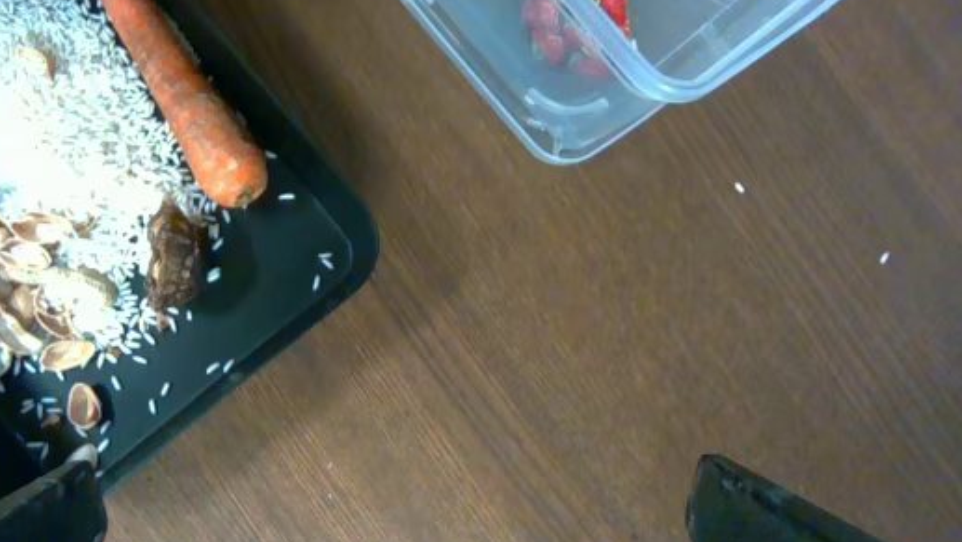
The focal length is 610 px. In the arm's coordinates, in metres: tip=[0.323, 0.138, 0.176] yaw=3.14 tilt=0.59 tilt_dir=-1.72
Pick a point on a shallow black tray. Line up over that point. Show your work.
Shallow black tray: pixel (261, 306)
Spot straight below the gripper: (359, 400)
Error right in the image ≈ -0.045 m
Error up in the image ≈ 0.042 m
Image right, in the arm's axes = (cos(yaw), sin(yaw)) = (cos(3.14), sin(3.14)) = (-1.000, 0.002)
Image up, in the arm's axes = (-sin(yaw), cos(yaw)) = (-0.002, -1.000)
Move = error right · image right + error up · image up = -0.045 · (-1.000, 0.002) + 0.042 · (-0.002, -1.000) = (0.045, -0.042) m
Goal = tip + move = (0.323, 0.138) + (0.045, -0.042) = (0.368, 0.096) m
Distance to move = √(0.045² + (-0.042)²) = 0.062 m
Lined up before moving (within 0.02 m)? 0.062 ≥ 0.02, so no
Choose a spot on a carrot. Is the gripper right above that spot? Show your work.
Carrot: pixel (224, 157)
Spot straight below the gripper: (359, 400)
Error right in the image ≈ -0.059 m
Error up in the image ≈ 0.102 m
Image right, in the arm's axes = (cos(yaw), sin(yaw)) = (cos(3.14), sin(3.14)) = (-1.000, 0.002)
Image up, in the arm's axes = (-sin(yaw), cos(yaw)) = (-0.002, -1.000)
Move = error right · image right + error up · image up = -0.059 · (-1.000, 0.002) + 0.102 · (-0.002, -1.000) = (0.059, -0.102) m
Goal = tip + move = (0.323, 0.138) + (0.059, -0.102) = (0.382, 0.036) m
Distance to move = √(0.059² + (-0.102)²) = 0.118 m
Lined up (within 0.02 m)? 0.118 ≥ 0.02, so no
